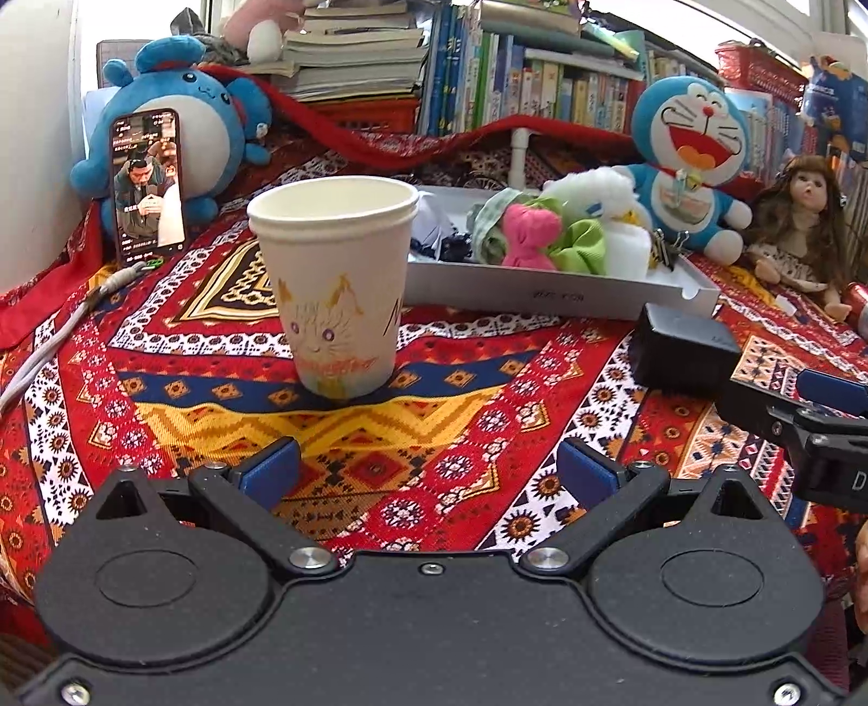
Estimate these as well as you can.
<question>Edge to edge, how wide is the paper cup?
(a) 0.063 m (b) 0.130 m</question>
<answer>(a) 0.063 m</answer>
<question>From where this photo was taken, how far away is the paper cup?
(a) 0.088 m (b) 0.027 m (c) 0.158 m (d) 0.049 m</question>
<answer>(c) 0.158 m</answer>
